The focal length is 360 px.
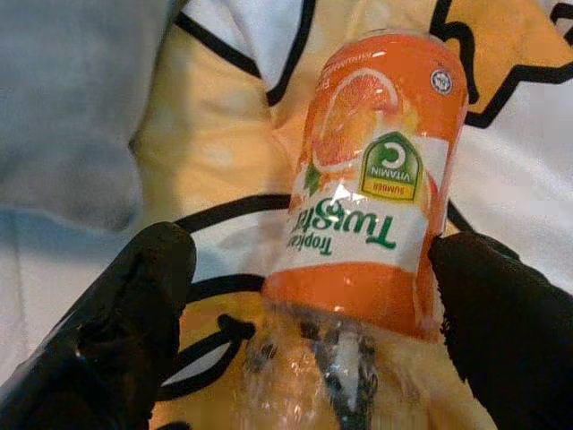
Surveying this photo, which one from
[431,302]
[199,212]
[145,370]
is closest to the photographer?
[145,370]

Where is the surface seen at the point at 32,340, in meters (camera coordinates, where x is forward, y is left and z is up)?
(0.147, 0.103, -0.052)

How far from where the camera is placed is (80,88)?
105 millimetres

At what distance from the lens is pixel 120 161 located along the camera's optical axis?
0.114 metres

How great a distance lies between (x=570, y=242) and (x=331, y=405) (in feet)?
0.345

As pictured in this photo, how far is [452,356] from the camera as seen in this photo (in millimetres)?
86

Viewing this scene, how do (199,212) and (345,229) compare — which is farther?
(199,212)

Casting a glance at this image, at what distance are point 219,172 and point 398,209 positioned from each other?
0.227ft

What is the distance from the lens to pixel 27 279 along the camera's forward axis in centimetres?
15.6

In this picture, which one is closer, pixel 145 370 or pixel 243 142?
pixel 145 370

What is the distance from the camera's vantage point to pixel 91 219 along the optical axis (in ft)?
0.334

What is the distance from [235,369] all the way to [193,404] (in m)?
0.017

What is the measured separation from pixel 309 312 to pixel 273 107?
8.4 centimetres

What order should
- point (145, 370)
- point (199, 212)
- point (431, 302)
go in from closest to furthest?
point (145, 370)
point (431, 302)
point (199, 212)

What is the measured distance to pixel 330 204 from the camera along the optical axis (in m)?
0.109

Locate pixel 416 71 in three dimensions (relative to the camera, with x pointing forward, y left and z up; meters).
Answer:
(0.113, -0.041, 0.044)

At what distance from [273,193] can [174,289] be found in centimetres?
6.7

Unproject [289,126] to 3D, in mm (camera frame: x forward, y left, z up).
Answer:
(148, -1, 34)

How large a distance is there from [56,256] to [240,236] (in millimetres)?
88

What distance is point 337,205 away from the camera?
0.108 m

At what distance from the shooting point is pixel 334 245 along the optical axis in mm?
105

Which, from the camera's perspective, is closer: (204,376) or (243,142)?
(204,376)

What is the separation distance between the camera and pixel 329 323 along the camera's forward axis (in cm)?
10.0
